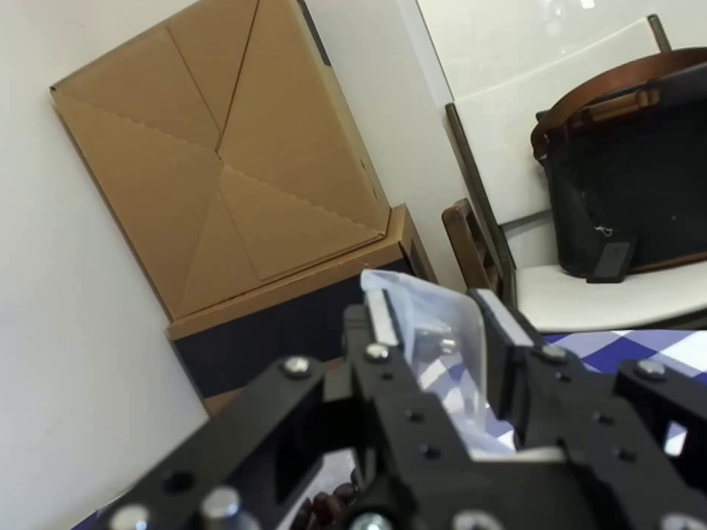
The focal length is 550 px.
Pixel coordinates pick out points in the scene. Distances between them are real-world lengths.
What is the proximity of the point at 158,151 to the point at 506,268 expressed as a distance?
2.398ft

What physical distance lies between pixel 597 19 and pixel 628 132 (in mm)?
751

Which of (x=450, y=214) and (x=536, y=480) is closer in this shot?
(x=536, y=480)

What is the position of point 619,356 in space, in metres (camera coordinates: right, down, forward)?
(0.219, 0.076, 0.466)

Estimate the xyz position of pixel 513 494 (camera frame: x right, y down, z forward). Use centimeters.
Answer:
(2.5, 3.7, 8.9)

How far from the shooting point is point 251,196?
109.0 cm

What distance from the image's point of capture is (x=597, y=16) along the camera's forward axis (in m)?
1.607

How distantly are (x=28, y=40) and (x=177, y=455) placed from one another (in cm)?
124.7

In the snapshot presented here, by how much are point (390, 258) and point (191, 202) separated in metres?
0.420

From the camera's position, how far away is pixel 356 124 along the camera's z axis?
1.161 meters

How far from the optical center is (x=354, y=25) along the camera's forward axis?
1.106 metres

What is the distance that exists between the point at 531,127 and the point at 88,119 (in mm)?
934

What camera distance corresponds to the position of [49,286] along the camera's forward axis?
916mm

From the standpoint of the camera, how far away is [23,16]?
1072 millimetres

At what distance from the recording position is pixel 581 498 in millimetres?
88

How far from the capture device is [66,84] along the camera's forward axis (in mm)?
1055

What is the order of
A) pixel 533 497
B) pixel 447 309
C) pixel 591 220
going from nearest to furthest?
pixel 533 497 → pixel 447 309 → pixel 591 220

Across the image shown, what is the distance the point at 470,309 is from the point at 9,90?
1.097 meters

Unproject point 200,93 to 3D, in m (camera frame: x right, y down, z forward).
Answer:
(-0.289, -0.324, 1.019)

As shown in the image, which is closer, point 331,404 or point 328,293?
point 331,404

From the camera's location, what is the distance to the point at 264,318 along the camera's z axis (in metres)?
1.176

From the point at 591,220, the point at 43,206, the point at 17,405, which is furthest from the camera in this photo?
the point at 591,220

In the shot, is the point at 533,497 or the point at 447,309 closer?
the point at 533,497
